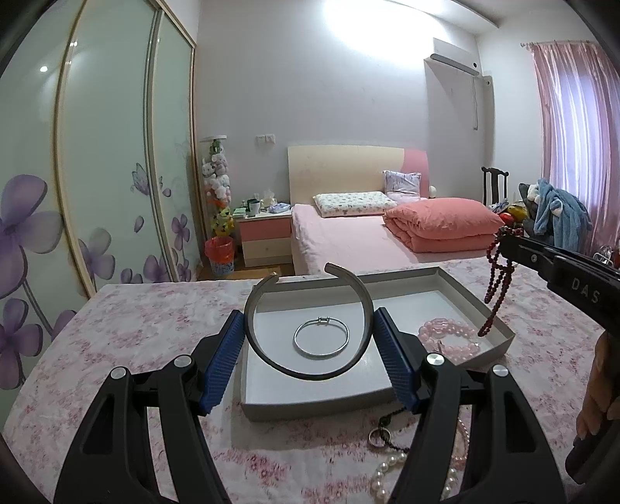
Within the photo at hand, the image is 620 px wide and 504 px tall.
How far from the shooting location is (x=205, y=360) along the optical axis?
7.5cm

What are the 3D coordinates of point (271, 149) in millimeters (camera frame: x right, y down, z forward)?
(-355, -963, 2090)

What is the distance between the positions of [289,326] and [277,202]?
6.593 feet

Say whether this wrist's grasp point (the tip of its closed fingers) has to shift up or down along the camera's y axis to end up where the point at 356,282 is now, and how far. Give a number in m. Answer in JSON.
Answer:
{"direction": "up", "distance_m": 0.018}

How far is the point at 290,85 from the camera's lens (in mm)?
1876

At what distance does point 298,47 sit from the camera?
171.7cm

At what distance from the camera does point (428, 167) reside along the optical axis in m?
2.34

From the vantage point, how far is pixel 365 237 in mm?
1493

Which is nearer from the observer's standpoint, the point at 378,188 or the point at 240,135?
the point at 240,135

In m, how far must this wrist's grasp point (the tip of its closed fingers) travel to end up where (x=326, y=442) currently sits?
0.14

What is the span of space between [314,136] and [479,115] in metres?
2.31

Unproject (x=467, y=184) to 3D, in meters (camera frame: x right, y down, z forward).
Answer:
(2.009, -0.860, 2.476)

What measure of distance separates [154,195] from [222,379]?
62.03 inches

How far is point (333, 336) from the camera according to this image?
11.82 inches

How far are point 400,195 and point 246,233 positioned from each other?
4.775 ft

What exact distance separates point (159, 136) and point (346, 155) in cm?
163.9

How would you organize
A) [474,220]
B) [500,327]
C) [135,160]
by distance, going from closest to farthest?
[500,327]
[135,160]
[474,220]

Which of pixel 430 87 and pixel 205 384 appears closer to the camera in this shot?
pixel 205 384

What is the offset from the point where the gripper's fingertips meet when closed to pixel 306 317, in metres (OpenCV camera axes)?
(-0.003, 0.060, 0.207)

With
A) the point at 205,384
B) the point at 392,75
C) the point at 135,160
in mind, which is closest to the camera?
the point at 205,384

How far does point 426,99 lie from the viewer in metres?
2.06

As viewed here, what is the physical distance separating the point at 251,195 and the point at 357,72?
167.4 centimetres

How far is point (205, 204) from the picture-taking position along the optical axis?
2.07m

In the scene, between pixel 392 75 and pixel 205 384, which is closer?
pixel 205 384

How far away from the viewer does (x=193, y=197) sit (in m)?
1.98

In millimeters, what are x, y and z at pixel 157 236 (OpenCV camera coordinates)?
(-987, -102, 1327)

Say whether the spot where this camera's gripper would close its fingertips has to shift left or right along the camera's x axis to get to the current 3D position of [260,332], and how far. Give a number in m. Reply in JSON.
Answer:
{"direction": "left", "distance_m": 0.066}
